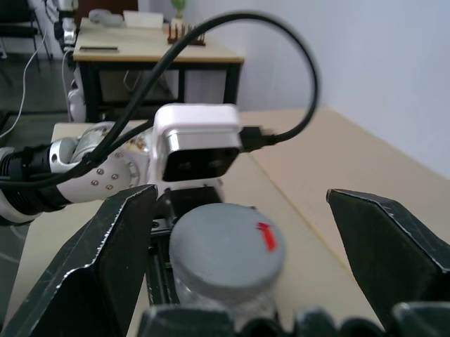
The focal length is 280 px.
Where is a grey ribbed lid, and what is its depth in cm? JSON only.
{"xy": [223, 258], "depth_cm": 11.4}
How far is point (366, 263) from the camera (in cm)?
7.9
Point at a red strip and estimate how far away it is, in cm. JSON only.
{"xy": [268, 235], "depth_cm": 12.6}
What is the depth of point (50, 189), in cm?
25.2
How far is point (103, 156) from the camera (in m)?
0.169
